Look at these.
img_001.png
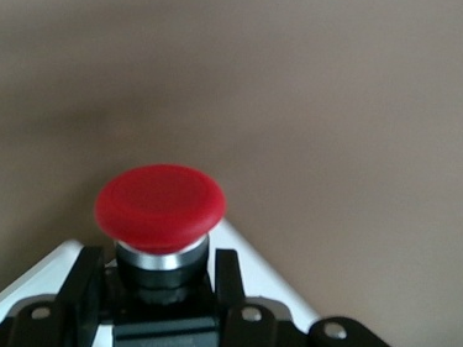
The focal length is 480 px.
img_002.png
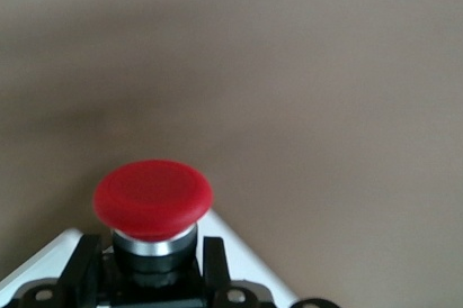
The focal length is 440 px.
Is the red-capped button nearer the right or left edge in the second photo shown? left
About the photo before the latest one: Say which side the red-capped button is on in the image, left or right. left
